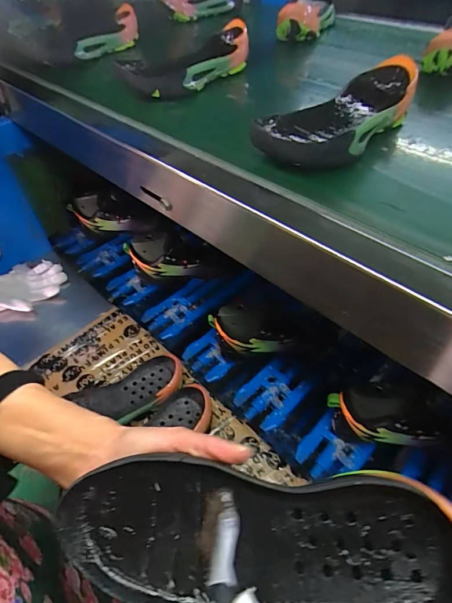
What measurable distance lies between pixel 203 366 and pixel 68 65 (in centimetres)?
61.0

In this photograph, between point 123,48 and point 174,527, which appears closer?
point 174,527

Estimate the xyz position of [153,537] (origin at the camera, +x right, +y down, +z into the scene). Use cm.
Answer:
(-5.0, 16.1, 24.7)

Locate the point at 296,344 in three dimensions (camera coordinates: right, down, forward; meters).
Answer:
(0.131, 0.080, 0.669)

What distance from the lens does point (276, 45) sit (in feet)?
2.249

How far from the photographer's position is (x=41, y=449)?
11.04 inches

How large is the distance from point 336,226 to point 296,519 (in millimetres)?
228

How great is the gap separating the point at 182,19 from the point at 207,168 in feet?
2.205

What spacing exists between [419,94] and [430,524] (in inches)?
23.45

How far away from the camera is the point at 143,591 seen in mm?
230

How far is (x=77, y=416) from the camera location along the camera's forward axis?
0.298 m

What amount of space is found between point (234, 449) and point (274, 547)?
0.212 ft

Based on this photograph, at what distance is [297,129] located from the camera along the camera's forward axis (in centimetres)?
42.6

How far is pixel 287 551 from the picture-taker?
9.06 inches

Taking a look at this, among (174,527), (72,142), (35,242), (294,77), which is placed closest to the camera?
(174,527)

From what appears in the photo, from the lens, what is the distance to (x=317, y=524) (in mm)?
230

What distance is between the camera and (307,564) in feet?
0.733

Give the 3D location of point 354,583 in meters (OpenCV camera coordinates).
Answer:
(0.077, 0.169, 0.216)

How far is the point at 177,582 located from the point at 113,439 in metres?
0.105

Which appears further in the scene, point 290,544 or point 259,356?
point 259,356

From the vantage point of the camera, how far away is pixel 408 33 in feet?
2.185

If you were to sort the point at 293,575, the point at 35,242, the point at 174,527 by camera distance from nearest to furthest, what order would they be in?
the point at 293,575
the point at 174,527
the point at 35,242

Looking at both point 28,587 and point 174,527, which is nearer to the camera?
point 174,527
